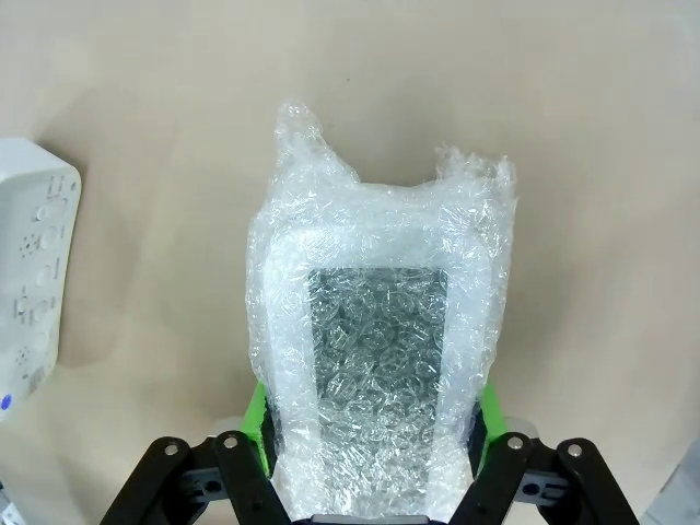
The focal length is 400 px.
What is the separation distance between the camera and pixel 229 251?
165 millimetres

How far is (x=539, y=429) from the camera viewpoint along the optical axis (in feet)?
0.61

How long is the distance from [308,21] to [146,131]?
0.08 metres

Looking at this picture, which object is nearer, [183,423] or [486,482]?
[486,482]

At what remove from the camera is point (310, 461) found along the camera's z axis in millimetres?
126

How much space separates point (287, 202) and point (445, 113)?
8.0cm

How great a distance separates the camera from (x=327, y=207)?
0.10m

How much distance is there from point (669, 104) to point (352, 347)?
184mm

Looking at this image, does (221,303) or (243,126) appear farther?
(221,303)

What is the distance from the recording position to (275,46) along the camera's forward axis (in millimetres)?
139

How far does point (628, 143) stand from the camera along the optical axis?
0.14m

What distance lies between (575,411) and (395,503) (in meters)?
0.12

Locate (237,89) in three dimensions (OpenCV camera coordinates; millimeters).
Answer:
(-46, -75, 145)

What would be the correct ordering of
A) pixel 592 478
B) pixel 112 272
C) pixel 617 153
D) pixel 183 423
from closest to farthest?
pixel 592 478
pixel 617 153
pixel 112 272
pixel 183 423

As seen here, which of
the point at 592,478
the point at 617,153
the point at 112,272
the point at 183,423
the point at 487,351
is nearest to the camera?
the point at 592,478

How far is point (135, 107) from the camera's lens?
14.8cm

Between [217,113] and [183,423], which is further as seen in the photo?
[183,423]

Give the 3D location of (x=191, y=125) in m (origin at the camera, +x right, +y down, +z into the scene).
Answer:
(-0.067, -0.062, 0.150)

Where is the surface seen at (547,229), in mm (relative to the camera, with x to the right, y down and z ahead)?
(84, -19, 155)

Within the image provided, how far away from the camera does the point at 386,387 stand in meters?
0.12

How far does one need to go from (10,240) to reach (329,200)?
13.2cm

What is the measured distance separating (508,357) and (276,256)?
124 millimetres

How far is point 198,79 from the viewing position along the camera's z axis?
14.4 cm
